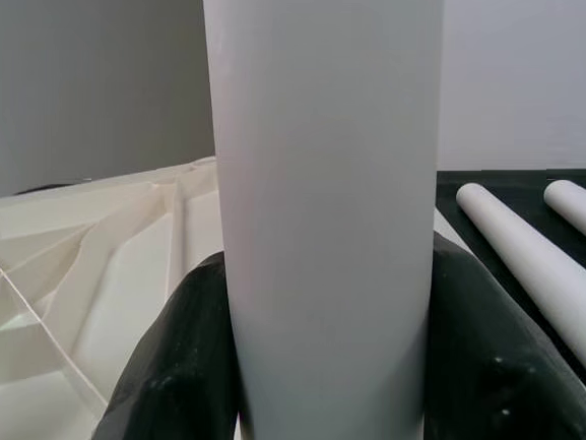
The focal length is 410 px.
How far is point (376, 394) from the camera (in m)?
0.07
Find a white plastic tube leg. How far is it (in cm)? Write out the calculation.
Location: (574, 300)
Endpoints: (531, 296), (575, 262)
Size in pixels = √((575 - 531)² + (296 - 262)²) = 56 px
Actual size ≈ 3.2 cm
Depth = focal length × actual size / size in pixels = 410 × 3.2 / 56 = 23.4 cm
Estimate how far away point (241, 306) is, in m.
0.07
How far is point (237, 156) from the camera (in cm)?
6.3
